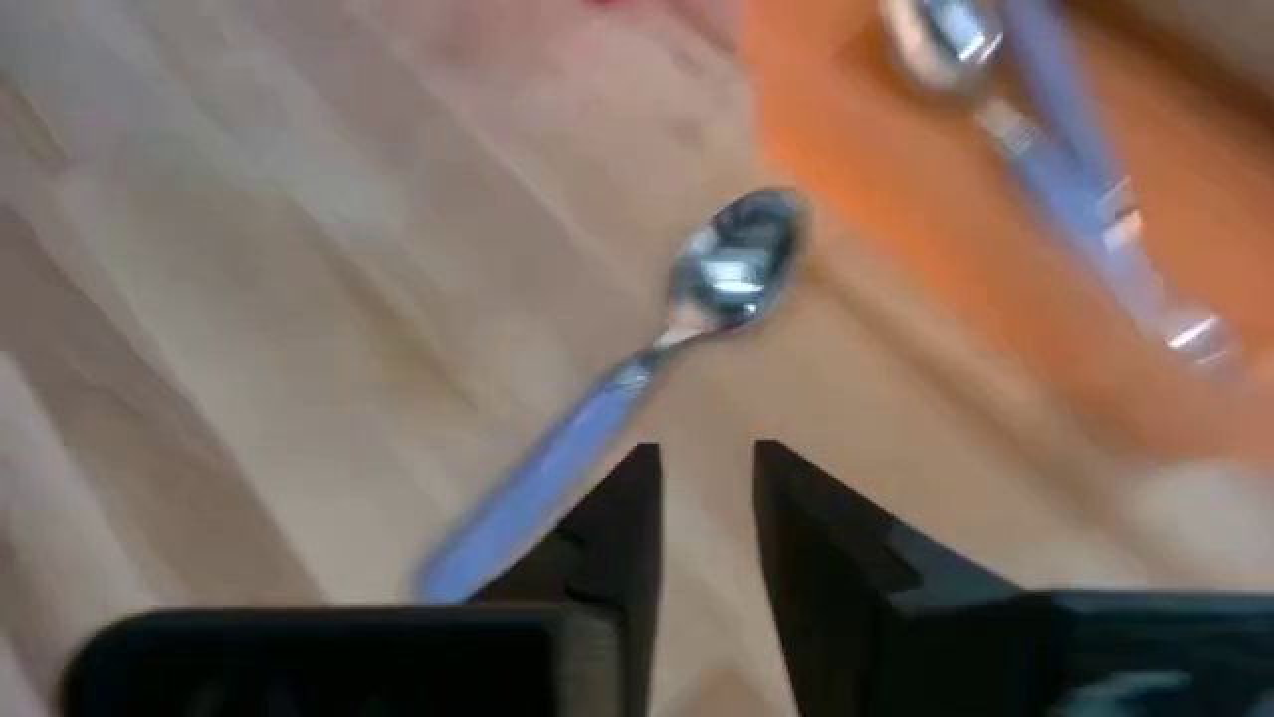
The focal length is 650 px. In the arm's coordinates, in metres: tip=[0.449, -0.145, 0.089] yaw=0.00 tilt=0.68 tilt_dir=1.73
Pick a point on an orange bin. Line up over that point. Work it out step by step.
Orange bin: pixel (882, 148)
Going straight down, the gripper lands at: (720, 514)
Error right in the picture ≈ 0.059 m
Error up in the picture ≈ 0.123 m
Picture right, in the arm's axes = (cos(yaw), sin(yaw)) = (cos(0.00), sin(0.00)) = (1.000, 0.000)
Picture up, in the arm's axes = (-sin(yaw), cos(yaw)) = (0.000, 1.000)
Move = error right × picture right + error up × picture up = 0.059 × (1.000, 0.000) + 0.123 × (0.000, 1.000) = (0.059, 0.123) m
Target = tip + move = (0.449, -0.145) + (0.059, 0.123) = (0.508, -0.022) m
Length of the move = √(0.059² + 0.123²) = 0.136 m
Already lined up (within 0.02 m)? 0.136 ≥ 0.02, so no
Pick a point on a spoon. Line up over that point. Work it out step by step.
Spoon: pixel (731, 267)
Going straight down, the gripper lands at: (720, 514)
Error right in the picture ≈ 0.005 m
Error up in the picture ≈ 0.080 m
Picture right, in the arm's axes = (cos(yaw), sin(yaw)) = (cos(0.00), sin(0.00)) = (1.000, 0.000)
Picture up, in the arm's axes = (-sin(yaw), cos(yaw)) = (0.000, 1.000)
Move = error right × picture right + error up × picture up = 0.005 × (1.000, 0.000) + 0.080 × (0.000, 1.000) = (0.005, 0.080) m
Target = tip + move = (0.449, -0.145) + (0.005, 0.080) = (0.454, -0.065) m
Length of the move = √(0.005² + 0.080²) = 0.080 m
Already lined up (within 0.02 m)? 0.080 ≥ 0.02, so no
